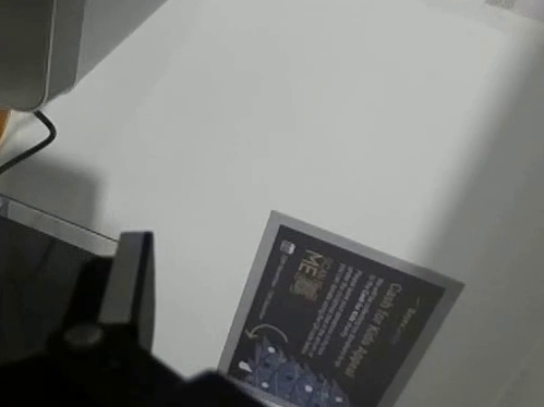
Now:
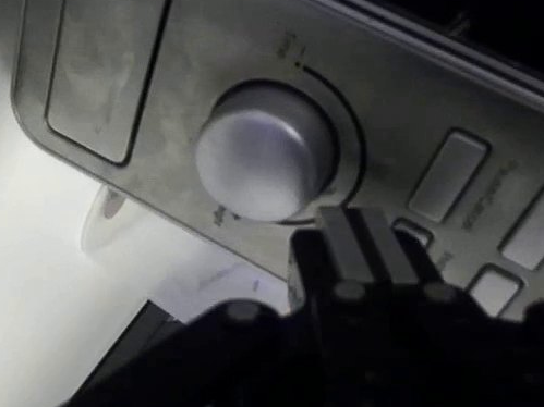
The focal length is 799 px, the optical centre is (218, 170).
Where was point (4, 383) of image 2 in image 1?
out of view
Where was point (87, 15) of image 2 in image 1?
out of view
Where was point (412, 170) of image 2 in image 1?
out of view
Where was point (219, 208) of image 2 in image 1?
out of view
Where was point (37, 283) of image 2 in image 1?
out of view
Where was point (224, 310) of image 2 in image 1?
on the gripper
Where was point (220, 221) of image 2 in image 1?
out of view
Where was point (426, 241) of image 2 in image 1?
out of view
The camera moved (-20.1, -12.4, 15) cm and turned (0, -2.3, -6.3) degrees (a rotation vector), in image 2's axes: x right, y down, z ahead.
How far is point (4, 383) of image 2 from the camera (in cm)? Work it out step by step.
Match in image 1: out of view, so can't triangulate
Depth by eye ≈ 42.5 cm
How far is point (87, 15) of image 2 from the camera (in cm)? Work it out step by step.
Match in image 1: out of view, so can't triangulate
Depth by eye ≈ 19.9 cm
